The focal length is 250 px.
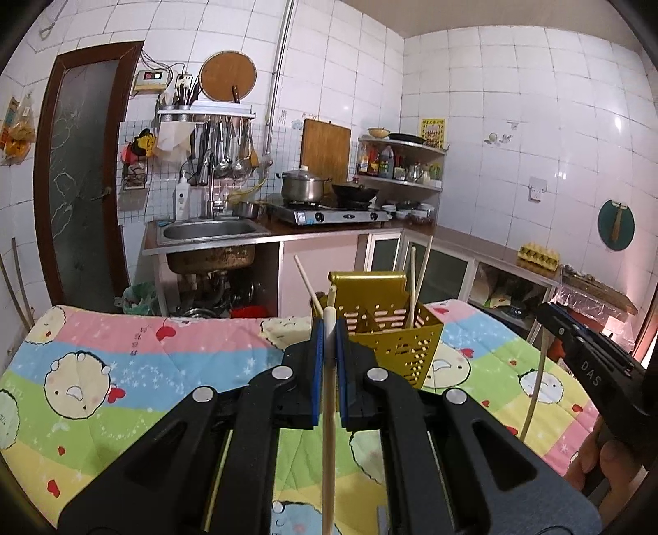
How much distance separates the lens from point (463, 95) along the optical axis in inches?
61.72

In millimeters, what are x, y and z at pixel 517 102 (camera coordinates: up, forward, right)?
(1205, 1222, 1429)

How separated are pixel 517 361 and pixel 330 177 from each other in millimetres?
1726

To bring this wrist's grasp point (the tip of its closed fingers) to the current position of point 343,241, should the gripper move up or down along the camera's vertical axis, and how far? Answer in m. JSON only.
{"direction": "up", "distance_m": 0.153}

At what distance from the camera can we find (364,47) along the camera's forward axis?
161.8 cm

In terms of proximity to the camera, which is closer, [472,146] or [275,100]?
[275,100]

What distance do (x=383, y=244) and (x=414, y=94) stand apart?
158.8cm

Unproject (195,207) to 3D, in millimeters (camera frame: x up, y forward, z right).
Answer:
(321, 1329, -785)

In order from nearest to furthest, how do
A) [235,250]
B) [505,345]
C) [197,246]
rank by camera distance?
[505,345] → [197,246] → [235,250]

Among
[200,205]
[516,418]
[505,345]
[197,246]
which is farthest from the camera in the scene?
[200,205]

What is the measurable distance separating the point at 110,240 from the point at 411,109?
2.61 metres

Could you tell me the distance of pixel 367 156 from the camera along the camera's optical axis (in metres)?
1.95

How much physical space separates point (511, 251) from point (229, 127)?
2006 mm

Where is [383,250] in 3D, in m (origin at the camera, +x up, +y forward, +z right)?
(0.074, 1.619, 0.353)

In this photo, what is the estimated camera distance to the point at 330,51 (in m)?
1.47

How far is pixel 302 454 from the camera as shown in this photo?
0.721 ft

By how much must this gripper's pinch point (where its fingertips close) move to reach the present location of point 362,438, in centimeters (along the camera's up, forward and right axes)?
(-17.3, 11.4, 3.9)

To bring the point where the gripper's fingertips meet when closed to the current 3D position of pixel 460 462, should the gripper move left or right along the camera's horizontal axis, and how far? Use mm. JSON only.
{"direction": "right", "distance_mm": 31}

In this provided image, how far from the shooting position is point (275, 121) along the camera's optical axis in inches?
57.25

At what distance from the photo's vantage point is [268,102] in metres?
1.38

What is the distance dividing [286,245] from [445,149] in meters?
1.61

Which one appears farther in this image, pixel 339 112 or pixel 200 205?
pixel 339 112

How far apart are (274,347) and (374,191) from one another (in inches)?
54.05

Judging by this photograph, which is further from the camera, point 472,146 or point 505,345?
point 472,146

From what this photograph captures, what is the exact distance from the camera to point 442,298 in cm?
149.3

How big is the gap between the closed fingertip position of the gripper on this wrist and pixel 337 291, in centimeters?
18.7

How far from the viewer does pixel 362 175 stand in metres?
1.95
